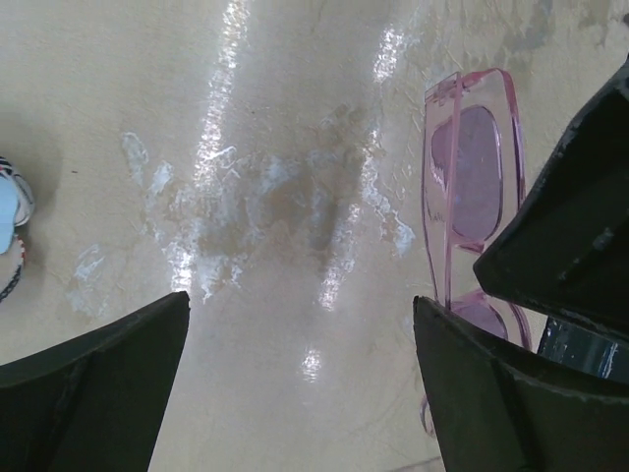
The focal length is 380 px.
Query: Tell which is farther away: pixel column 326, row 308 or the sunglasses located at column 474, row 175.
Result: pixel column 326, row 308
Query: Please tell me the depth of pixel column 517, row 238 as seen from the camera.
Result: 120 millimetres
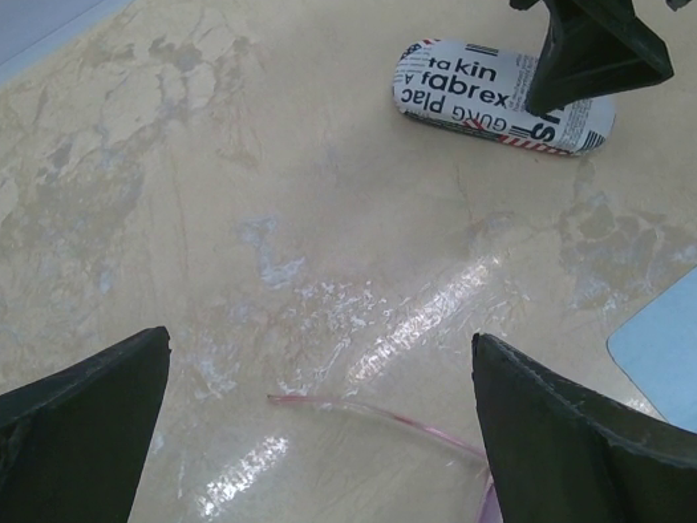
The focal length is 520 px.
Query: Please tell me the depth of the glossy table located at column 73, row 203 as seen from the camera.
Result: 385 millimetres
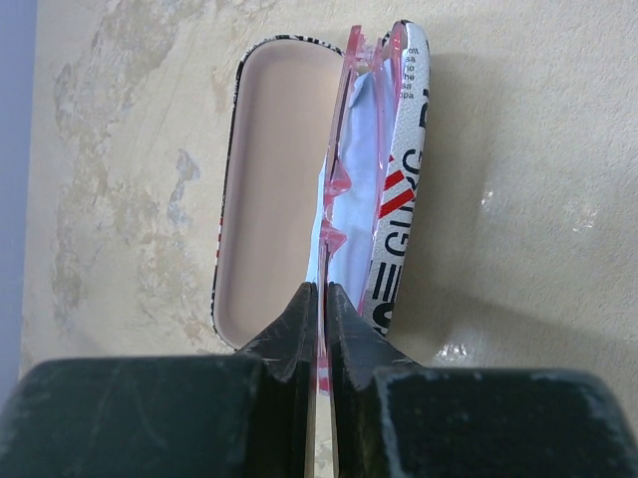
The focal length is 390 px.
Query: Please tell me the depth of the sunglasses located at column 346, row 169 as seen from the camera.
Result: 155 millimetres
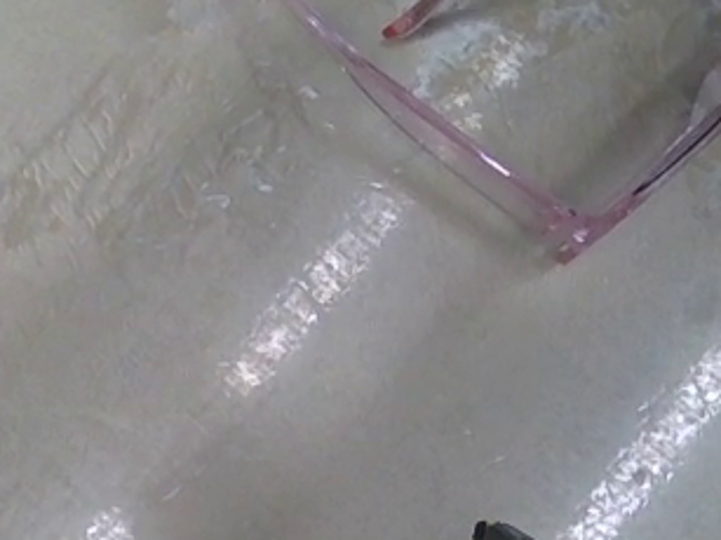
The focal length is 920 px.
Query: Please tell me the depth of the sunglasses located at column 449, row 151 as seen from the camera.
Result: 270 millimetres
